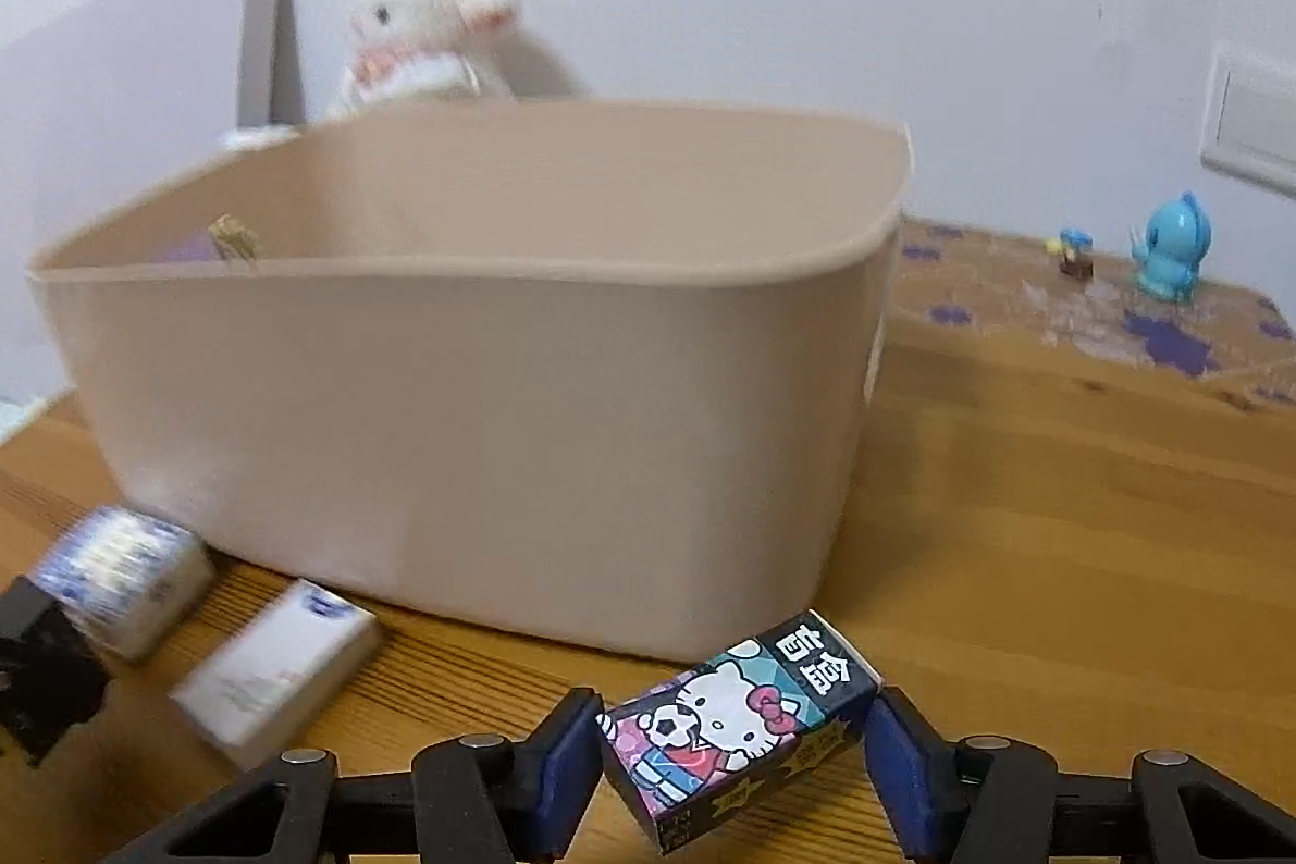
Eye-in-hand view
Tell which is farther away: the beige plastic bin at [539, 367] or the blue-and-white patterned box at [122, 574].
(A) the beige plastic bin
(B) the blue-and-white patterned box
B
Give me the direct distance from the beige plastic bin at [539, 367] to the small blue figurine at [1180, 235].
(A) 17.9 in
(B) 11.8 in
A
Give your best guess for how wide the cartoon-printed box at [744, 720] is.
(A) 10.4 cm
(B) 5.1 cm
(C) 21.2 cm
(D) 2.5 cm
D
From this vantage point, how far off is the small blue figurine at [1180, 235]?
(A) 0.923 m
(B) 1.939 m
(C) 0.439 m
C
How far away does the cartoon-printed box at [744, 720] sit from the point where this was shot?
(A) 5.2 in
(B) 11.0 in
A
